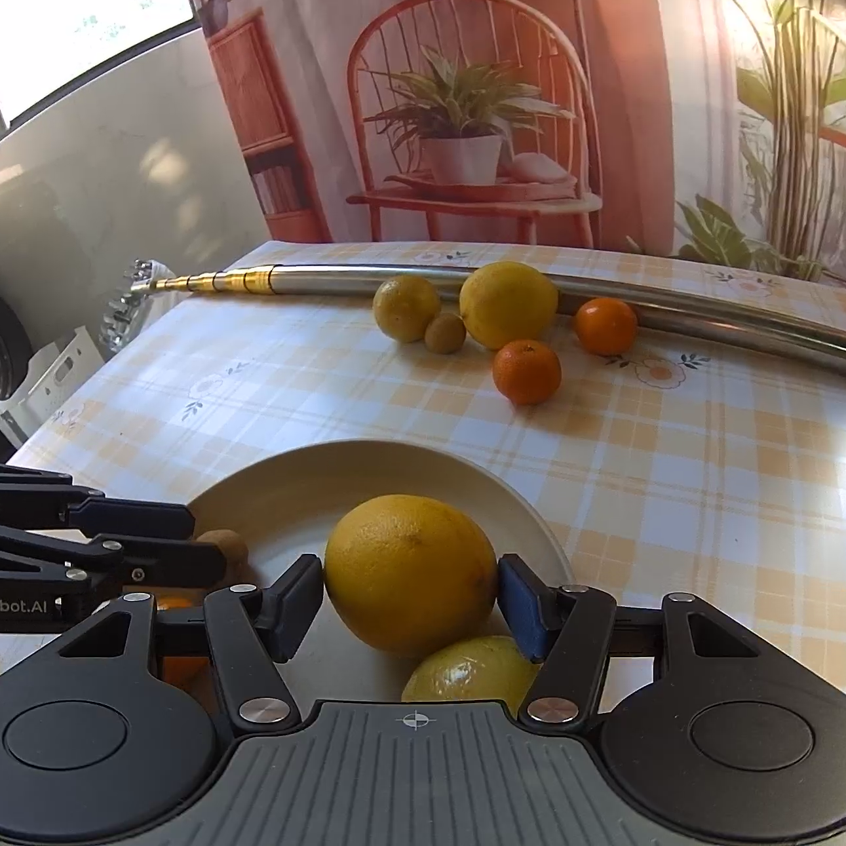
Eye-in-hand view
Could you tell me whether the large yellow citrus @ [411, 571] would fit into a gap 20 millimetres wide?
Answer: no
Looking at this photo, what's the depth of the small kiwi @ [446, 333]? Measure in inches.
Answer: It's 12.0 inches away.
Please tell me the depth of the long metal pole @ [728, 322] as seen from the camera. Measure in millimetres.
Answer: Its depth is about 251 millimetres.
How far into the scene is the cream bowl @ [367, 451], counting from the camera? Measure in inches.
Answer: Roughly 8.9 inches.
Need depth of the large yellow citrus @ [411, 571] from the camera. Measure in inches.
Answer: Its depth is about 4.7 inches.
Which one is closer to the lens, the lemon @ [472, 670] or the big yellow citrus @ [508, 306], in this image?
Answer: The lemon sits closer.
